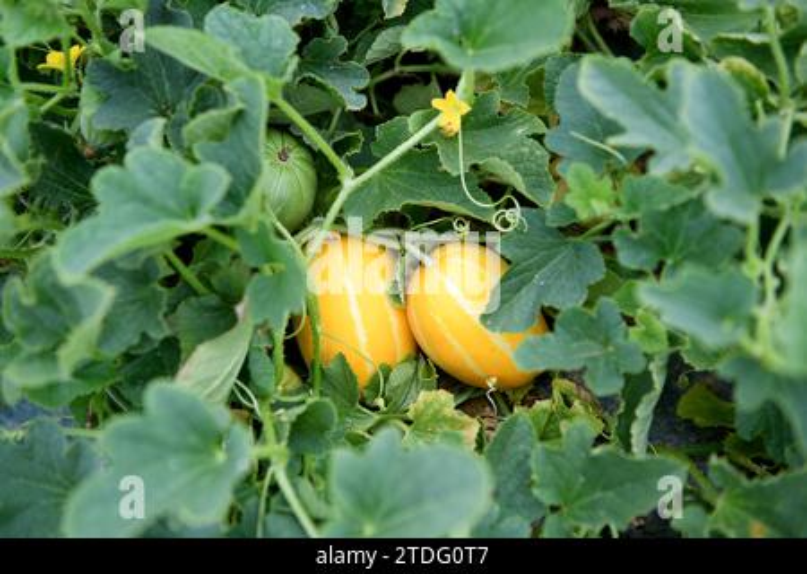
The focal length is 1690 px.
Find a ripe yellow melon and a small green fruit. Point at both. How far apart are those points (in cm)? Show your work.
Ripe yellow melon: at (357, 307), depth: about 165.5 cm
Small green fruit: at (289, 178), depth: about 163.8 cm
Offset in the image plane: about 14.2 cm
Depth offset = 165.5 - 163.8 = 1.7 cm
Distance = sqrt(offset in the image plane^2 + depth offset^2) = sqrt(14.2^2 + 1.7^2) = 14.3 cm
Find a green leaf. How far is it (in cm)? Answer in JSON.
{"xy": [164, 465], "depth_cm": 126.3}
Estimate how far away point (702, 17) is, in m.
1.619
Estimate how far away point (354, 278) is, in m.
1.661
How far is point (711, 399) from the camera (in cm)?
163.6
